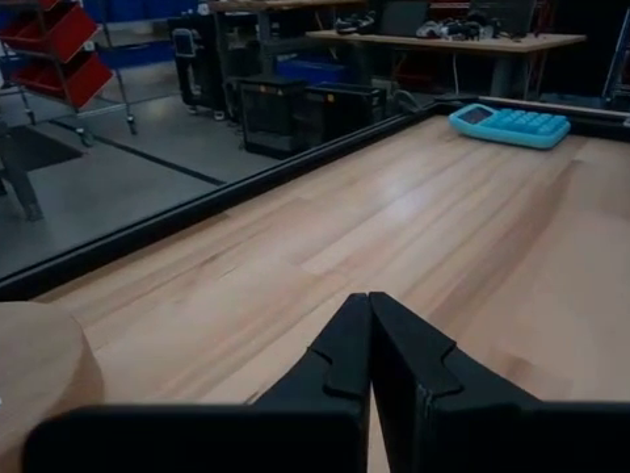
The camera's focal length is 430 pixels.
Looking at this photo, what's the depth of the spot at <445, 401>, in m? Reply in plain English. The spot at <445, 401> appears at a camera distance of 0.06 m.
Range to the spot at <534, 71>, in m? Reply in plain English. The distance from the camera to the spot at <534, 71> is 2.95 m.
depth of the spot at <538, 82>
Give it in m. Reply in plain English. In camera coordinates, the spot at <538, 82> has a depth of 3.02 m.
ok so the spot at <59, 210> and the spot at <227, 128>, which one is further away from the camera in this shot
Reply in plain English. Looking at the spot at <59, 210> and the spot at <227, 128>, the one further back is the spot at <227, 128>.
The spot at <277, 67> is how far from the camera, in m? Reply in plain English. From where the picture was taken, the spot at <277, 67> is about 3.32 m away.
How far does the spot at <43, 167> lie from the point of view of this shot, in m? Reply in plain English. Relative to the camera, the spot at <43, 167> sits at a depth of 3.04 m.
